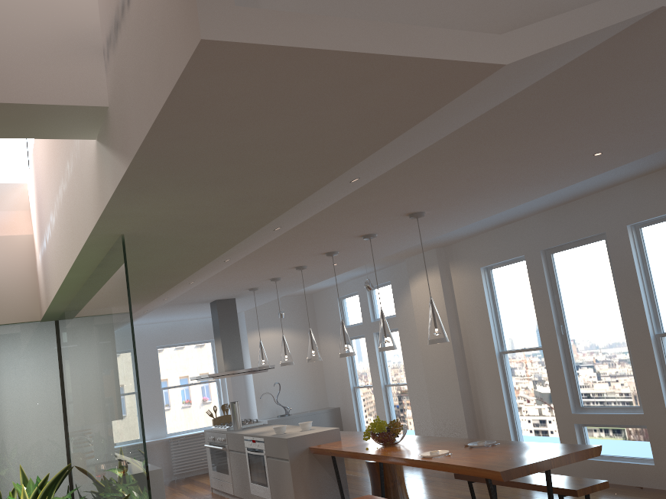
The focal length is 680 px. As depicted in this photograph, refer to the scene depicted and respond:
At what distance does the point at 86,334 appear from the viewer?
15.0 feet

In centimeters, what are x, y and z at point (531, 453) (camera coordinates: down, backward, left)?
(140, -466, -136)

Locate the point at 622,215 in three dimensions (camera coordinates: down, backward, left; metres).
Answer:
(-0.30, -6.19, -2.61)

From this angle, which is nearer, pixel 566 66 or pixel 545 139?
pixel 566 66

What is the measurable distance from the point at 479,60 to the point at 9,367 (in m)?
5.62

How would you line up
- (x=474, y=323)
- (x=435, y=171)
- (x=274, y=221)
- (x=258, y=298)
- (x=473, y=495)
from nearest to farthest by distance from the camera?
1. (x=274, y=221)
2. (x=435, y=171)
3. (x=473, y=495)
4. (x=474, y=323)
5. (x=258, y=298)

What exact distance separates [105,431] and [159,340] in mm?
7202

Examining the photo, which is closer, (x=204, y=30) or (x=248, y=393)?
(x=204, y=30)

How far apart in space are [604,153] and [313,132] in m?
2.61

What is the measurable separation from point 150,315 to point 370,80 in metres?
8.35

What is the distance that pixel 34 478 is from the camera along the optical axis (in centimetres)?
599

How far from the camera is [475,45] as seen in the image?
6.13 feet

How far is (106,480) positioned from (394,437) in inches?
105

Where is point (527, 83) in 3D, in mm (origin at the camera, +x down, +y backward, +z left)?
(-656, -2715, -771)

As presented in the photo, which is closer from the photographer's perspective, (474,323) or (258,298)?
(474,323)

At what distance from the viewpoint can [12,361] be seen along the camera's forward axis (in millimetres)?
6111

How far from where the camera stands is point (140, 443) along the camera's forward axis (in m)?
3.14

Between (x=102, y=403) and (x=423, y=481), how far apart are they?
4741mm

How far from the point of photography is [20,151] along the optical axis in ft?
25.5

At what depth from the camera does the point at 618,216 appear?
6228 millimetres

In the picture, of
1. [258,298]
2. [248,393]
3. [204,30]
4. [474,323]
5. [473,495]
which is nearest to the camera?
[204,30]

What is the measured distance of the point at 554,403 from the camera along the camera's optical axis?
277 inches

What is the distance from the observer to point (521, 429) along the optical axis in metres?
7.60
